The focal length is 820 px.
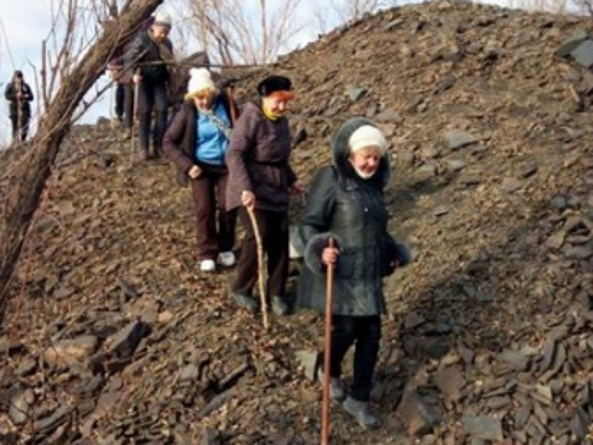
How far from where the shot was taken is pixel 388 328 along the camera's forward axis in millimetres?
5975

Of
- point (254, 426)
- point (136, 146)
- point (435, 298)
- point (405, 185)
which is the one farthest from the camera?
point (136, 146)

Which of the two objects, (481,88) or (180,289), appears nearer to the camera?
(180,289)

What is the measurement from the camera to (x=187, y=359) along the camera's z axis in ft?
18.8

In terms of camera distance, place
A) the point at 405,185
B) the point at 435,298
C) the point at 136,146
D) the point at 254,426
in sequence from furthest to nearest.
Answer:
the point at 136,146 > the point at 405,185 > the point at 435,298 > the point at 254,426

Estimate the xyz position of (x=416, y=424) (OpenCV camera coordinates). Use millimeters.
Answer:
(742, 1252, 5001)

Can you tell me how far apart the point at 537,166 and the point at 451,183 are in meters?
0.78

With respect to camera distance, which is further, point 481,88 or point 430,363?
point 481,88

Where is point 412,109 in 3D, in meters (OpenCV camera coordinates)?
(1.25, -1.20, 8.85)

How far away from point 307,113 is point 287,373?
4444 millimetres

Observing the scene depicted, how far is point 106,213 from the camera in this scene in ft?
27.5

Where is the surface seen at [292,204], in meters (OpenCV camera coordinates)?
(-0.03, -0.17, 8.08)

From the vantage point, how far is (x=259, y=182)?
19.0 feet

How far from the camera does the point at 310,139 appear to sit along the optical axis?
888 centimetres

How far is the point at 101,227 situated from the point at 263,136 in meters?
2.90

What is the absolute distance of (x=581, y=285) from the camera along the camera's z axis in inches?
230

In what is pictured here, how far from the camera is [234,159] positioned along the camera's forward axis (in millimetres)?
5741

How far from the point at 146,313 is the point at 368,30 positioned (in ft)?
19.6

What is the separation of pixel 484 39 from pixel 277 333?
533 centimetres

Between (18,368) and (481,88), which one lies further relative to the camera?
(481,88)

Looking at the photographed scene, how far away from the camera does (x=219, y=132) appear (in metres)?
6.39

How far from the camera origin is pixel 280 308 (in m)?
6.08

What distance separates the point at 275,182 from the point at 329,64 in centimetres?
499
